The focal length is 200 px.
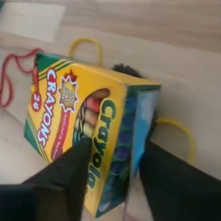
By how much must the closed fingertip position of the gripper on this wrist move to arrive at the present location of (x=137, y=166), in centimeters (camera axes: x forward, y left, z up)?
(-1.1, -1.0, -0.8)

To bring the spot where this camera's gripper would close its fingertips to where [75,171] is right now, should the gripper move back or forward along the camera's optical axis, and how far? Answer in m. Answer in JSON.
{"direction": "back", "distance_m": 0.042}

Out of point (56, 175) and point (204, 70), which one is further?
point (204, 70)

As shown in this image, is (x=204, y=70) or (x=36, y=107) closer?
(x=204, y=70)

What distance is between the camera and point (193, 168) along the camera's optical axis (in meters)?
0.072

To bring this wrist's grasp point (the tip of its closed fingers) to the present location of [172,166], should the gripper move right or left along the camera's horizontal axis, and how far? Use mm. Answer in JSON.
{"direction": "right", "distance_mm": 19}

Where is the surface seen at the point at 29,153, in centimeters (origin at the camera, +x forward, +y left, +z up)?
(19.7, 8.3, -4.4)

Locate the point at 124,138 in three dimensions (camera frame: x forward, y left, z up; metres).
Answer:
(0.089, -0.006, -0.012)

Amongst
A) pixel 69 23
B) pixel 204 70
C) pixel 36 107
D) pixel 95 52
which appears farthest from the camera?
pixel 69 23

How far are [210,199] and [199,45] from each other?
0.328 feet

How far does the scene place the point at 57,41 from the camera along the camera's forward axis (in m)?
0.204

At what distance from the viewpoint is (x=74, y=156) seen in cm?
7.9

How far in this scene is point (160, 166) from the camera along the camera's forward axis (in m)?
0.076

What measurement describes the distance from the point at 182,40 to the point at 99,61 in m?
0.066

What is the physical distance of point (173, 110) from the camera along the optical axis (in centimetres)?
12.4

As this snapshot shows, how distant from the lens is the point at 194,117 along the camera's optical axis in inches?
4.60

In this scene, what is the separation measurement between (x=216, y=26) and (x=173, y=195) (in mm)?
102

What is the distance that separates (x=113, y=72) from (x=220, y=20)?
70mm

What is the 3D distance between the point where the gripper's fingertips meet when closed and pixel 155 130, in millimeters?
31

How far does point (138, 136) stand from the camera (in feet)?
0.305

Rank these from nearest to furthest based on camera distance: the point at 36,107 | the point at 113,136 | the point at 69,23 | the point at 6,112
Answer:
the point at 113,136, the point at 36,107, the point at 69,23, the point at 6,112

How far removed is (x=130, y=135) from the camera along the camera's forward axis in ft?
0.296

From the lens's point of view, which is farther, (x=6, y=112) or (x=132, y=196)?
(x=6, y=112)

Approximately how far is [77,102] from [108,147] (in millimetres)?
33

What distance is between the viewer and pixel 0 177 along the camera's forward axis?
0.721 feet

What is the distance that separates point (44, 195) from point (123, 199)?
0.227ft

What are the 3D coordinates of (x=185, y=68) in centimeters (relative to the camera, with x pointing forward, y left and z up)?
(12.5, -4.6, 2.6)
